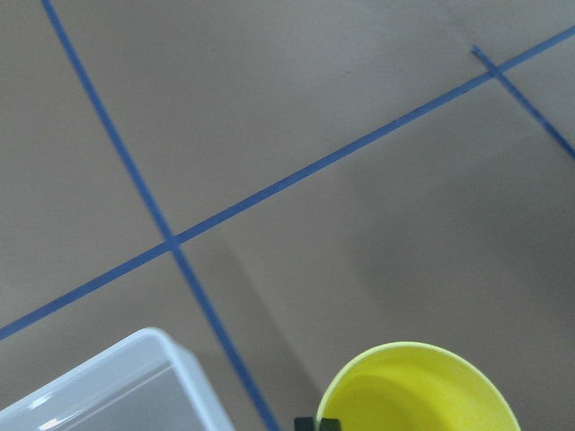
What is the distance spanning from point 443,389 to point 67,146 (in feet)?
1.368

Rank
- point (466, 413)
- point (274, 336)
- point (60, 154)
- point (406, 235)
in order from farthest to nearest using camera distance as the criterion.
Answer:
point (60, 154) → point (406, 235) → point (274, 336) → point (466, 413)

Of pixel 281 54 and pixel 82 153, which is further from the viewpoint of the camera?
pixel 281 54

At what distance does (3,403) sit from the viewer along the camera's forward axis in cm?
35.6

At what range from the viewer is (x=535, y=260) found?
1.288ft

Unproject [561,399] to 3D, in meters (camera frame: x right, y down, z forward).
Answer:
(0.233, 0.154, 0.352)

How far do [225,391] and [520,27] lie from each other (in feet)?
1.676

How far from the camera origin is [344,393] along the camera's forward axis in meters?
0.233

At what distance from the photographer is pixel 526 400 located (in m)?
0.352

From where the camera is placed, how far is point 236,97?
45.8cm

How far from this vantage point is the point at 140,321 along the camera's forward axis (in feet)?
1.239

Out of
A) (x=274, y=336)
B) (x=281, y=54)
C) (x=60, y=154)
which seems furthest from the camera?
(x=281, y=54)

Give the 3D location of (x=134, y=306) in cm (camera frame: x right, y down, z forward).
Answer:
(-14.0, 8.1, 38.2)

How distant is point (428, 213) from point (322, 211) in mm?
104

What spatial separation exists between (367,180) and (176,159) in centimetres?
19.7

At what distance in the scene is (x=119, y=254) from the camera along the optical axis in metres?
0.399

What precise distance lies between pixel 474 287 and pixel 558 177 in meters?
0.151

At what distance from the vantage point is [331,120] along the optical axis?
1.464 ft

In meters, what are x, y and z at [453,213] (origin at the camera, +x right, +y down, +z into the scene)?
(0.162, -0.005, 0.409)

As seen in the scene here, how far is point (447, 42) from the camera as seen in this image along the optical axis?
1.573ft

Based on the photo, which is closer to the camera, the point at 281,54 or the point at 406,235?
the point at 406,235

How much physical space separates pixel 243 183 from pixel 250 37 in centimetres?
18.6

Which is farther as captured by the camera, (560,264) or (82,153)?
(82,153)
